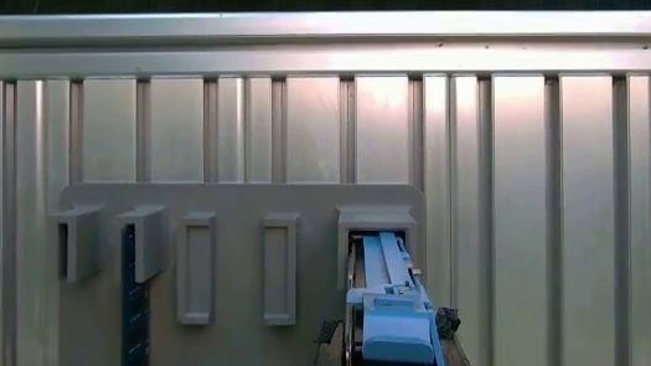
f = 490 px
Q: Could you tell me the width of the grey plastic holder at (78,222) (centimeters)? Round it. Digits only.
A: 2
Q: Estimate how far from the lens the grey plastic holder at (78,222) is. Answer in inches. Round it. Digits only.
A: 10
